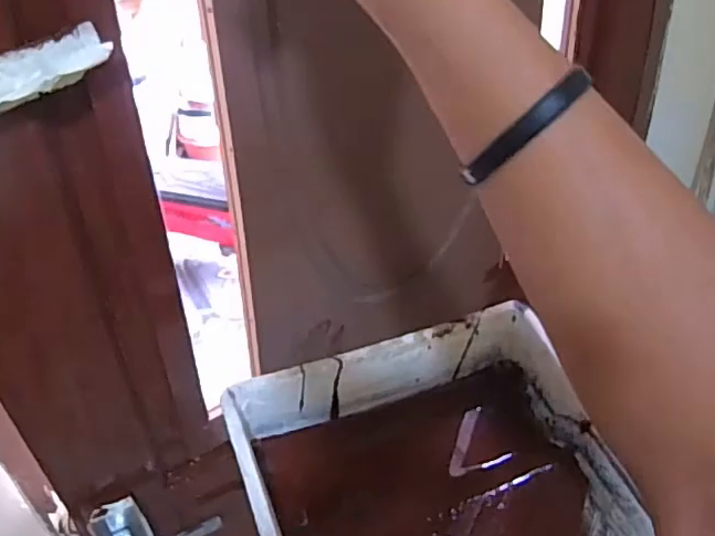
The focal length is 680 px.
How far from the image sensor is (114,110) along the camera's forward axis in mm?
390

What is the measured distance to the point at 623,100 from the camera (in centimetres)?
78.0

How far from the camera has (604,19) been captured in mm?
667

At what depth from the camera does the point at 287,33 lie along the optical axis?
45.1 centimetres

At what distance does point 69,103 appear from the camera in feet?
1.198

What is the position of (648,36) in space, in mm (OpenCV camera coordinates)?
(367, -267, 741)

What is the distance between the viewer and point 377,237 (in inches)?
25.39

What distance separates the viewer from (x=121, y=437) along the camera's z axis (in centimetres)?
57.2

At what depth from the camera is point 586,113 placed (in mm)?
215

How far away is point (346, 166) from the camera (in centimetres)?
56.8

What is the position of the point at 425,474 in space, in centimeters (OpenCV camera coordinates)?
(6.6, 18.1, 58.7)

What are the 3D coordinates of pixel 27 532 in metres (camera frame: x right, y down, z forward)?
(-0.351, 0.302, 0.652)
